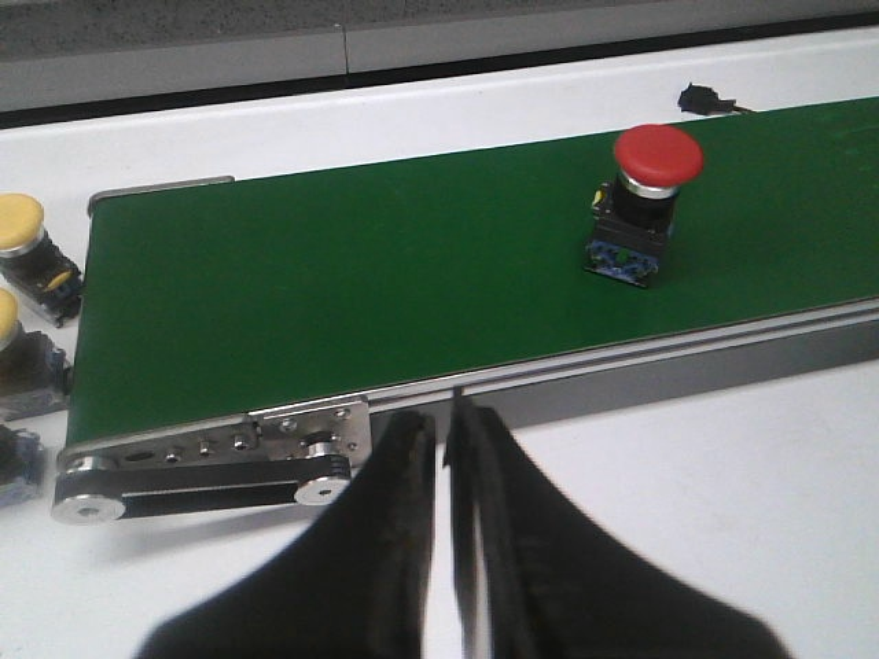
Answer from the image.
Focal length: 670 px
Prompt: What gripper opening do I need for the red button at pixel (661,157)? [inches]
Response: 1.5 inches

